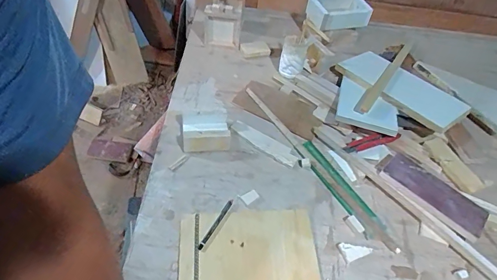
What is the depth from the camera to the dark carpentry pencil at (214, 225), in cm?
69.2
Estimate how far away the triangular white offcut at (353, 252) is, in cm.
68.0
